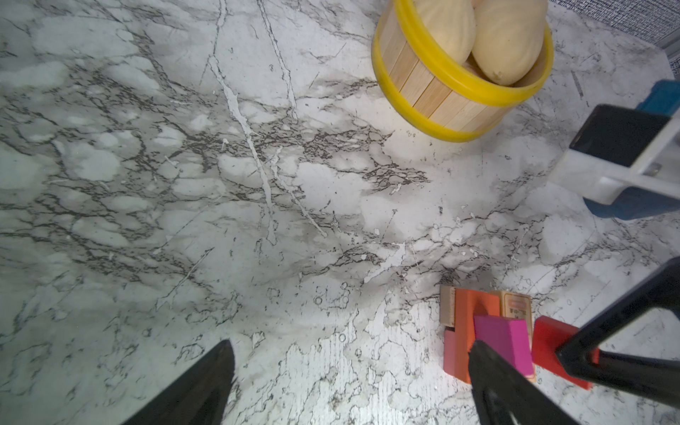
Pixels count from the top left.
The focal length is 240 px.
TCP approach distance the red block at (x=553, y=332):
5 centimetres.
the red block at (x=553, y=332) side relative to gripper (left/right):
Right.
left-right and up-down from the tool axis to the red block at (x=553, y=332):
Right: 14 centimetres / down: 5 centimetres.
